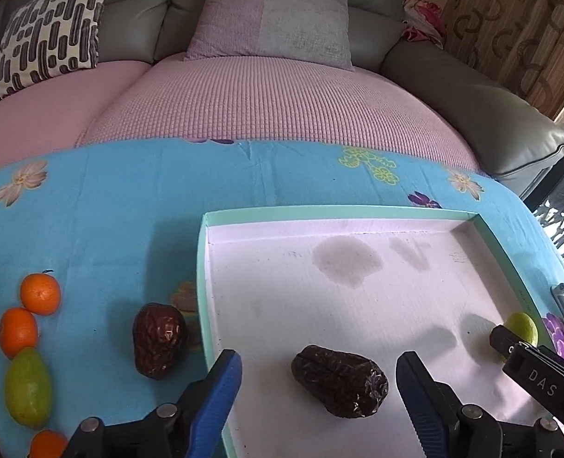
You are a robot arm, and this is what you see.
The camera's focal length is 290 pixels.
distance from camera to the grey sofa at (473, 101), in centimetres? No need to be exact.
51 centimetres.
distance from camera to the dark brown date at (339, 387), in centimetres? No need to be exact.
13 centimetres.
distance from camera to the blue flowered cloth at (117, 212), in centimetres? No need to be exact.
22 centimetres.
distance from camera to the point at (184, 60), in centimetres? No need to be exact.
55 centimetres.
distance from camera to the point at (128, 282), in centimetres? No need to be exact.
18 centimetres.
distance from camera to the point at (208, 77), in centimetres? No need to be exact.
46 centimetres.
